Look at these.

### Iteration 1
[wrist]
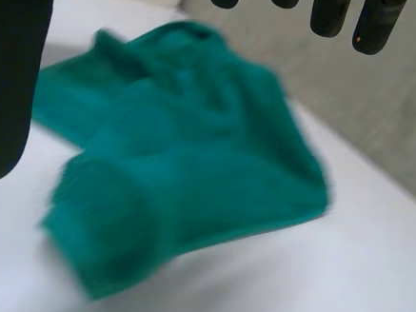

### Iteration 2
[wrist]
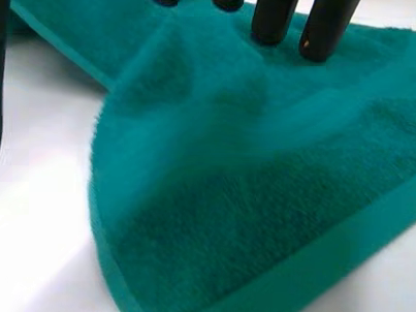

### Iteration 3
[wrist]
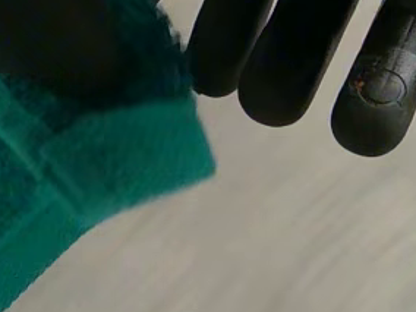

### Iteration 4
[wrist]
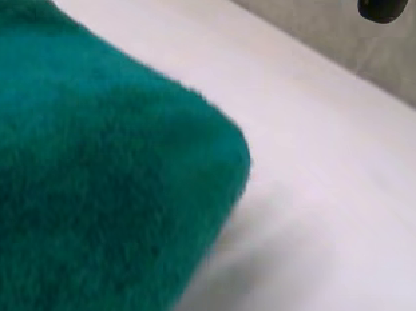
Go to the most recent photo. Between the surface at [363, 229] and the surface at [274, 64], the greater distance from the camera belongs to the surface at [274, 64].
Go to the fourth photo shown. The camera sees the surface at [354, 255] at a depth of 12.3 inches.
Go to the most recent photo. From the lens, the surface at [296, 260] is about 11.2 inches away.
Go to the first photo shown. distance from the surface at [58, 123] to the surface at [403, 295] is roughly 15.3 inches
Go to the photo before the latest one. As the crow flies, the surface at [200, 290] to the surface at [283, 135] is 5.9 inches.
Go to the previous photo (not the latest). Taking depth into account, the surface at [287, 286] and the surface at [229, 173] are 4.3 inches apart.
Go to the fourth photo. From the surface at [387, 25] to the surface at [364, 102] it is 4.2 inches.
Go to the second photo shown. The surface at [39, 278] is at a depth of 7.8 inches.
